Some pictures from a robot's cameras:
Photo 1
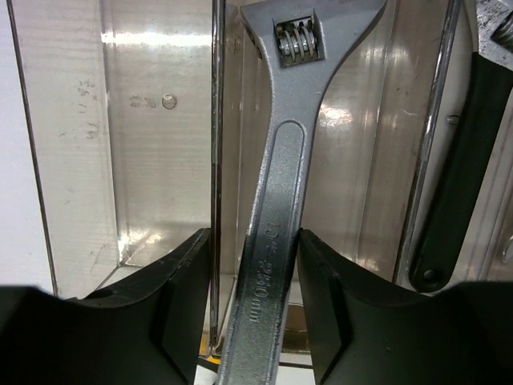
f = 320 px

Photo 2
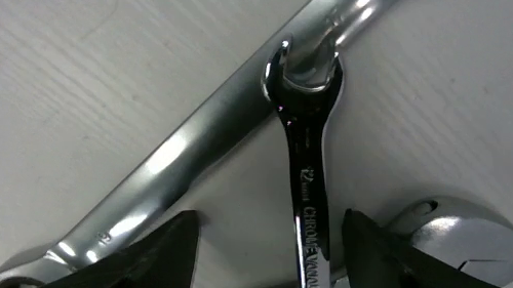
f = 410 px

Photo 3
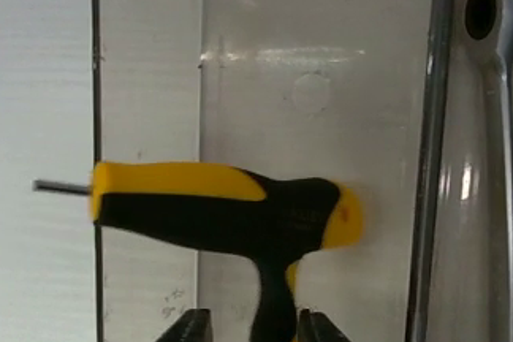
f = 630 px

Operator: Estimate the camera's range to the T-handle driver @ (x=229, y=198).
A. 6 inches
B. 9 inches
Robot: A.
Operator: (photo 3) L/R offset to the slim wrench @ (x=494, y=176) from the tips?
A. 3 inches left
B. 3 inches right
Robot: B.
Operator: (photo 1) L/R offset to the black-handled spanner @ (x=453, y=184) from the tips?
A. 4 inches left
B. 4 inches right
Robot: B.
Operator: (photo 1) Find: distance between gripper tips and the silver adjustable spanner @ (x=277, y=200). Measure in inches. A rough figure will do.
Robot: 1 inch
